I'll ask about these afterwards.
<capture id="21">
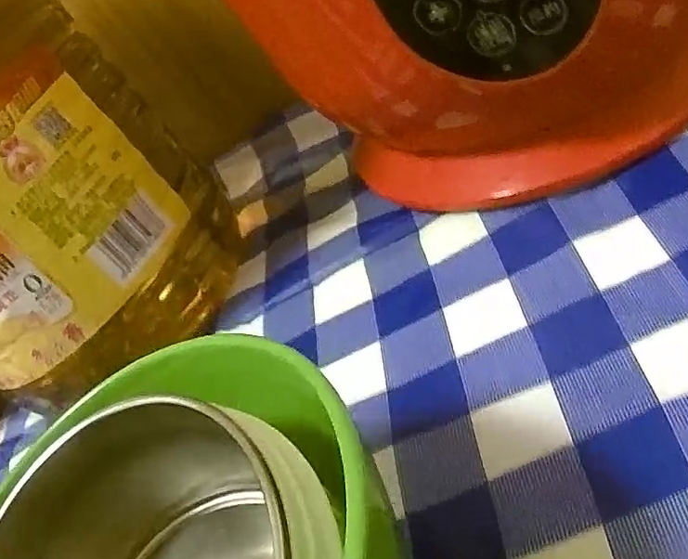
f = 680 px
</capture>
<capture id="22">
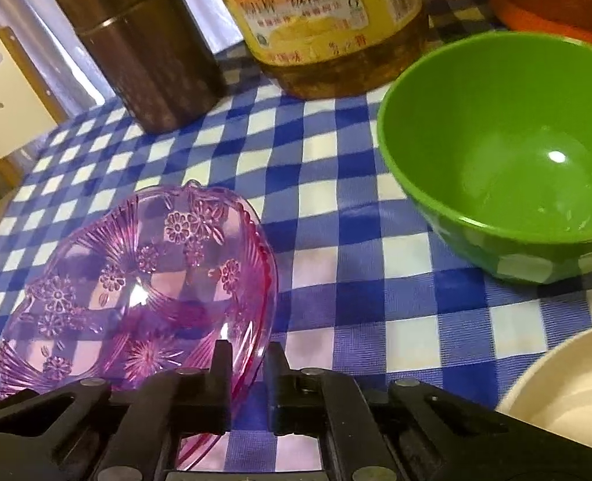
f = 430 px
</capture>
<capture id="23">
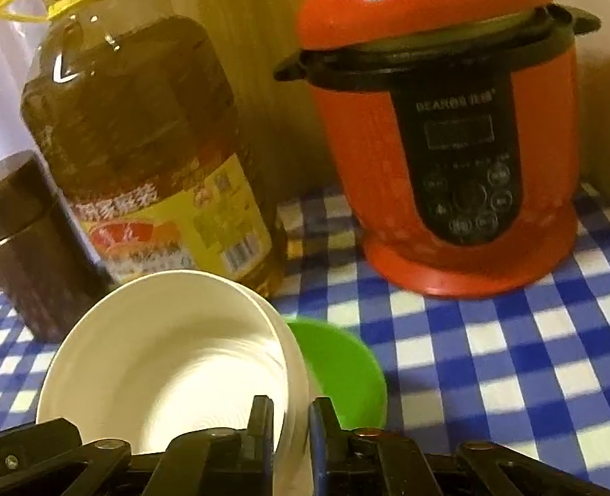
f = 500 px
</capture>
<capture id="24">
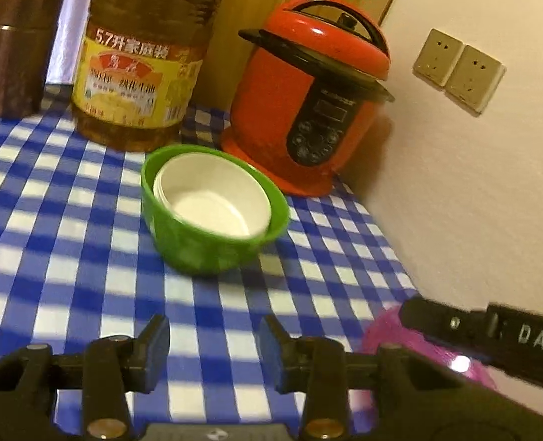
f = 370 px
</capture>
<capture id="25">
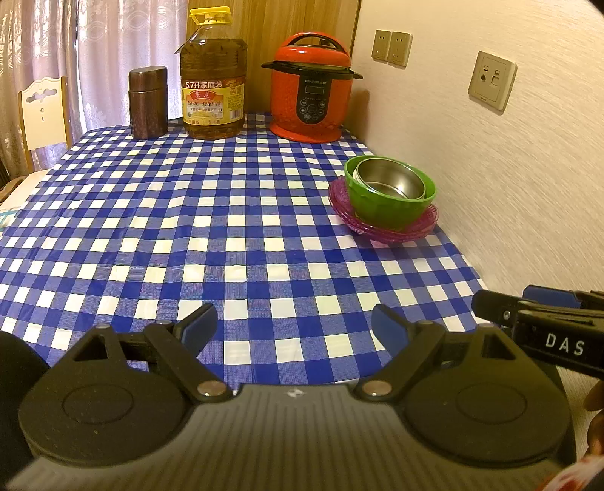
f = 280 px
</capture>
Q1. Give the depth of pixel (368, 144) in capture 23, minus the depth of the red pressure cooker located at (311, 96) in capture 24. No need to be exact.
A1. -11cm.

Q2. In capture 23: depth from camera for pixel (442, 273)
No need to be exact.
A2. About 40cm.

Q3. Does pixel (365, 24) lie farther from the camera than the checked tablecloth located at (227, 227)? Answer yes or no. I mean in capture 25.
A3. Yes.

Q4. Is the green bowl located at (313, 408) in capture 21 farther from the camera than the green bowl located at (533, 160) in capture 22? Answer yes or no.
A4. No.

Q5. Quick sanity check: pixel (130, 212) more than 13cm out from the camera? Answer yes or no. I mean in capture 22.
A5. Yes.

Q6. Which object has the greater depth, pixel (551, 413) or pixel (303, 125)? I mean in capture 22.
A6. Pixel (303, 125).

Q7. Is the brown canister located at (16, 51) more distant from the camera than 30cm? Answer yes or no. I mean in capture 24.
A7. Yes.

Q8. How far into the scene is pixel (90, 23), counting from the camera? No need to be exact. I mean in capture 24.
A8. About 38cm.

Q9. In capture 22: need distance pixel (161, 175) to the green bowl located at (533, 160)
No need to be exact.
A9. About 31cm.

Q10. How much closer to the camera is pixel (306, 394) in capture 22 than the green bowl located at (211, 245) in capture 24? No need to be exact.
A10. 22cm.

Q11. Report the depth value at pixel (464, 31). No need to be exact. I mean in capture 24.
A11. About 48cm.

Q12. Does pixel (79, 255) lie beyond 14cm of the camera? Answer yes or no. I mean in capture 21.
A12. Yes.

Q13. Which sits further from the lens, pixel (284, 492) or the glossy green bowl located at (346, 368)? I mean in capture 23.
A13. The glossy green bowl located at (346, 368).

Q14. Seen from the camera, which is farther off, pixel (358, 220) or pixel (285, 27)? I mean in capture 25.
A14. Pixel (285, 27).

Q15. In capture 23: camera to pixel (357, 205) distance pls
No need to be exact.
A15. About 42cm.

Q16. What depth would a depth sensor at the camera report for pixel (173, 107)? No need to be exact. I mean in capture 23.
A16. About 36cm.

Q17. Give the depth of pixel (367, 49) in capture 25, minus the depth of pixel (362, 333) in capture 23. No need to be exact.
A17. 26cm.

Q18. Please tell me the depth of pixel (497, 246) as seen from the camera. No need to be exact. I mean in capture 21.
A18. About 27cm.

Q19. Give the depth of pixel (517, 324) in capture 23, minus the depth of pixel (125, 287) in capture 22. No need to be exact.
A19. 15cm.

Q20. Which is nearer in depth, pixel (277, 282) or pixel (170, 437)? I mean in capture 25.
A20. Pixel (170, 437).

